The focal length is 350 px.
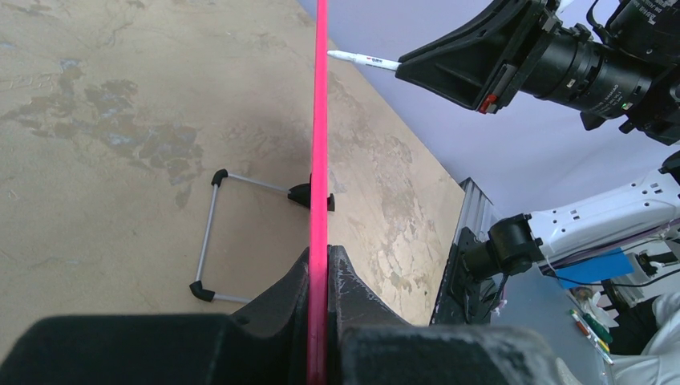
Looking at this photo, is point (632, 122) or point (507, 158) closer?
point (632, 122)

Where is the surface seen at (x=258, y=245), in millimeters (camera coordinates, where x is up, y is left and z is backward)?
(-58, 102, -408)

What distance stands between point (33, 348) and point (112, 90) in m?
0.442

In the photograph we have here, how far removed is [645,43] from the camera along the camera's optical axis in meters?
0.264

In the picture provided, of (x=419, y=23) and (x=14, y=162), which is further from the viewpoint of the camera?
(x=419, y=23)

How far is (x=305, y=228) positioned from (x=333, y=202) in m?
0.076

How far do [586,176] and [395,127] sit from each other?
447mm

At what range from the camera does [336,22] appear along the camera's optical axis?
32.37 inches

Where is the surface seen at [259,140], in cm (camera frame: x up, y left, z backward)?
(7.9, 12.3, -49.2)

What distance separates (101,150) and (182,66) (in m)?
0.182

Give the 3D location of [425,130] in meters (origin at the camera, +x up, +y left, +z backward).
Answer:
(0.166, -0.203, -0.872)

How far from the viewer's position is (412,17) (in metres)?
0.750

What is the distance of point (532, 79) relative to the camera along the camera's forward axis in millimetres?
293

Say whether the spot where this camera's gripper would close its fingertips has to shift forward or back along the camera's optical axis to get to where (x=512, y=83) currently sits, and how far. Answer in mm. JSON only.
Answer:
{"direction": "forward", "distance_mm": 142}

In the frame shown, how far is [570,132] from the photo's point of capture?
2.427 feet

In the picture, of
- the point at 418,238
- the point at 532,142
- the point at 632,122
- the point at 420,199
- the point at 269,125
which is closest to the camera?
the point at 632,122

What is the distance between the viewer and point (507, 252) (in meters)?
0.573

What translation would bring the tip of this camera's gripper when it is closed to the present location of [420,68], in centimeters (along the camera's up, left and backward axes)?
(14.3, -7.8, -17.1)

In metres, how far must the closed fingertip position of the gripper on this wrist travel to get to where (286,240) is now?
0.299

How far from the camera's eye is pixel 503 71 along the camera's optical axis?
0.289 m

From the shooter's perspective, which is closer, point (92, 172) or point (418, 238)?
point (92, 172)

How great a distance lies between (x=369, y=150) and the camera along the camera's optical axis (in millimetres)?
667

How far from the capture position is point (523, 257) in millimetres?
562

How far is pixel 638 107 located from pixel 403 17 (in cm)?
56.4

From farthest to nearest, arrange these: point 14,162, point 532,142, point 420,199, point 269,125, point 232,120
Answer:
point 532,142
point 420,199
point 269,125
point 232,120
point 14,162

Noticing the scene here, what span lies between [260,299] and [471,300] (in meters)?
0.602

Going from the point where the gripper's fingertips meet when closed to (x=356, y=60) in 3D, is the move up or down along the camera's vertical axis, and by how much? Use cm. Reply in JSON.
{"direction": "up", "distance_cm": 15.4}
